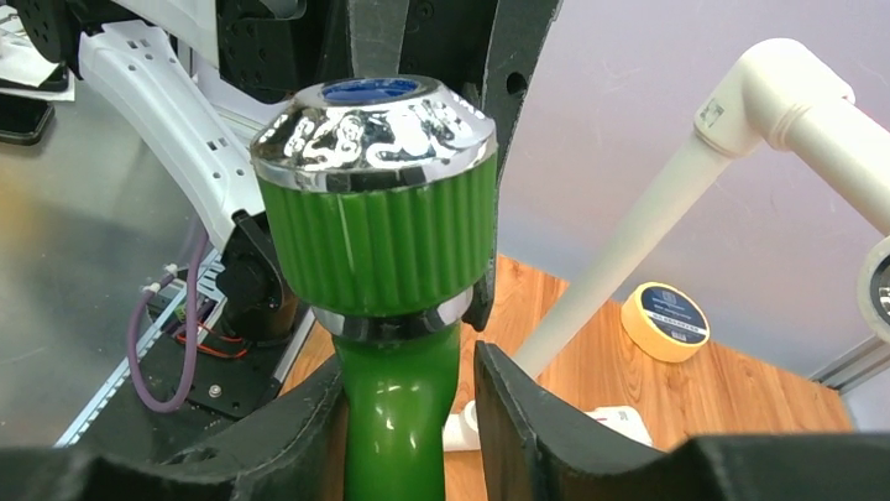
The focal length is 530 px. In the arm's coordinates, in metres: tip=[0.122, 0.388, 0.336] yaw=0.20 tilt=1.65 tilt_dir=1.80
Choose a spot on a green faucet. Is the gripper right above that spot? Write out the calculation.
Green faucet: pixel (373, 155)
Where the gripper would land: below the image
Gap right in the image ≈ -0.028 m
Gap up in the image ≈ -0.021 m, ignoring height (the point only appears above the landing spot because of the viewpoint)
Image right, in the arm's axes = (cos(yaw), sin(yaw)) = (cos(0.20), sin(0.20)) = (0.980, 0.199)
Image up, in the arm's axes = (-sin(yaw), cos(yaw)) = (-0.199, 0.980)
Move = gap right * image right + gap up * image up = -0.028 * (0.980, 0.199) + (-0.021) * (-0.199, 0.980) = (-0.023, -0.026) m
Target = tip + move = (0.122, 0.388) + (-0.023, -0.026) = (0.099, 0.362) m
Distance to move = sqrt((-0.023)^2 + (-0.026)^2) = 0.035 m
Lined up (within 0.02 m)? 0.035 >= 0.02, so no
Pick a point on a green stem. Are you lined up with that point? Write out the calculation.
Green stem: pixel (399, 374)
Where the gripper would land: below the image
Gap right in the image ≈ -0.010 m
Gap up in the image ≈ -0.030 m, ignoring height (the point only appears above the landing spot because of the viewpoint)
Image right, in the arm's axes = (cos(yaw), sin(yaw)) = (cos(0.20), sin(0.20)) = (0.980, 0.199)
Image up, in the arm's axes = (-sin(yaw), cos(yaw)) = (-0.199, 0.980)
Move = gap right * image right + gap up * image up = -0.010 * (0.980, 0.199) + (-0.030) * (-0.199, 0.980) = (-0.004, -0.031) m
Target = tip + move = (0.122, 0.388) + (-0.004, -0.031) = (0.118, 0.357) m
Distance to move = sqrt((-0.004)^2 + (-0.031)^2) = 0.031 m
Lined up (within 0.02 m)? 0.031 >= 0.02, so no
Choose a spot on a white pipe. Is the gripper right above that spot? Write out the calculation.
White pipe: pixel (697, 163)
Where the gripper would land: below the image
Gap right in the image ≈ 0.141 m
Gap up in the image ≈ 0.141 m
Image right, in the arm's axes = (cos(yaw), sin(yaw)) = (cos(0.20), sin(0.20)) = (0.980, 0.199)
Image up, in the arm's axes = (-sin(yaw), cos(yaw)) = (-0.199, 0.980)
Move = gap right * image right + gap up * image up = 0.141 * (0.980, 0.199) + 0.141 * (-0.199, 0.980) = (0.110, 0.166) m
Target = tip + move = (0.122, 0.388) + (0.110, 0.166) = (0.232, 0.554) m
Distance to move = sqrt(0.110^2 + 0.166^2) = 0.199 m
Lined up (within 0.02 m)? 0.199 >= 0.02, so no
